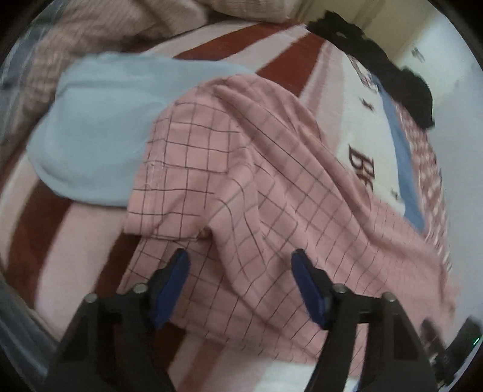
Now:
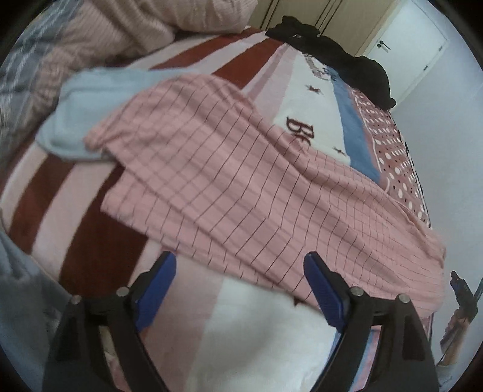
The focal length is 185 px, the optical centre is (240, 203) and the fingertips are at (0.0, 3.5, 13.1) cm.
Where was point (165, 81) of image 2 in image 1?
[206, 83]
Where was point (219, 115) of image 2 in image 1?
[286, 147]
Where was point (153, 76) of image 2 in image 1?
[178, 67]
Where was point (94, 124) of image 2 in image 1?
[94, 142]
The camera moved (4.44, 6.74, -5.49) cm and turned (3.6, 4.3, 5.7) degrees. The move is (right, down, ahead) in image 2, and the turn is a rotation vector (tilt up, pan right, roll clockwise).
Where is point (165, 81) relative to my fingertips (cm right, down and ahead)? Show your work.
In image 1: (206, 83)
Lens distortion: too large to triangulate
Depth by eye ≈ 18.5 cm
Right of the camera ≈ -9.5 cm
Down from the camera ≈ -15.6 cm
From the fingertips = (right, down, depth) − fingertips = (-9.5, -15.6, 18.5) − (0.0, 3.5, 13.1) = (-9.5, -19.1, 5.4) cm
Between the fingers? no
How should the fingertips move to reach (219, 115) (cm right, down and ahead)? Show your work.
In image 1: (286, 147)
Lens distortion: small
Corrected for the turn = (286, 147) rotated by (-3.6, -4.3, -5.7) degrees = (266, 157)
Parallax in x = 266 − 219 = 47 px
Pixels from centre = 266 − 240 = 26 px
Depth = (focal length × move right − pixels from centre × move ahead) ÷ parallax = (185 × 4.44 − 26 × (-5.49)) ÷ 47 = (821.4 − (-142.74)) ÷ 47 = 964.14 ÷ 47 = 20.5 cm
Right of the camera ≈ -2.5 cm
Down from the camera ≈ -10.6 cm
From the fingertips = (right, down, depth) − fingertips = (-2.5, -10.6, 20.5) − (0.0, 3.5, 13.1) = (-2.5, -14.1, 7.4) cm
Between the fingers? no
